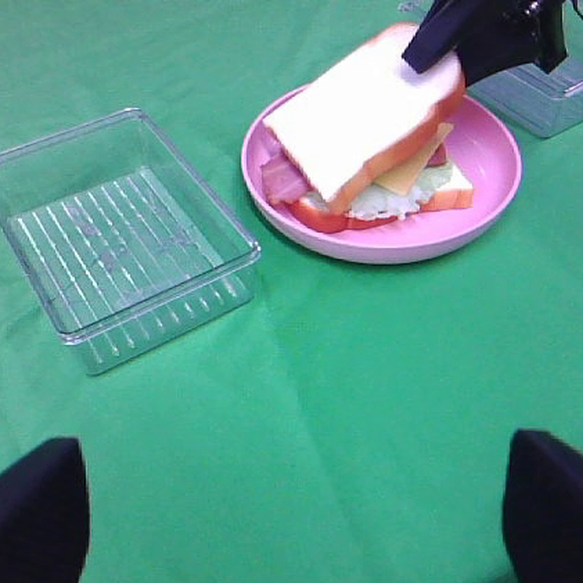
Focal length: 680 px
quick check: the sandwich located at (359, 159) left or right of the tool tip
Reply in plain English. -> Aligning the TCP with the sandwich located at (359, 159) requires a shift to the right.
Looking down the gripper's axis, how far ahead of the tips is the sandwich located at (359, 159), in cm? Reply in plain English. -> For the fingertips to be even with the sandwich located at (359, 159), the arm must advance 36.4 cm.
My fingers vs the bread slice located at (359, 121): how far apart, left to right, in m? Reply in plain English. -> The lateral shift required before the jaws line up with the bread slice located at (359, 121) is 0.051 m to the right.
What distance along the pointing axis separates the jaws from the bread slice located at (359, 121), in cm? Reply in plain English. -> Moving straight along its axis, the tool tip reaches the level of the bread slice located at (359, 121) after 38.2 cm.
